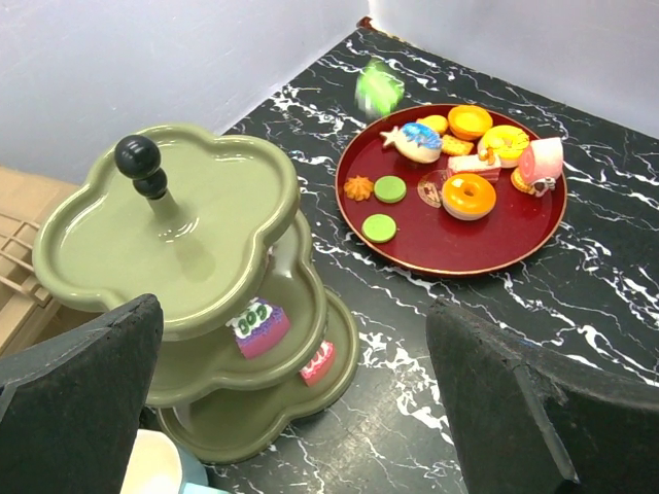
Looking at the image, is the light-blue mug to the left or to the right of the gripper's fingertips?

left

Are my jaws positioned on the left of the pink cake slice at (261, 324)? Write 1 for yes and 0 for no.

0

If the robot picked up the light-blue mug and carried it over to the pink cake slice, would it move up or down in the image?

up

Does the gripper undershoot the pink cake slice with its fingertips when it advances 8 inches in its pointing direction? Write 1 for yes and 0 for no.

0

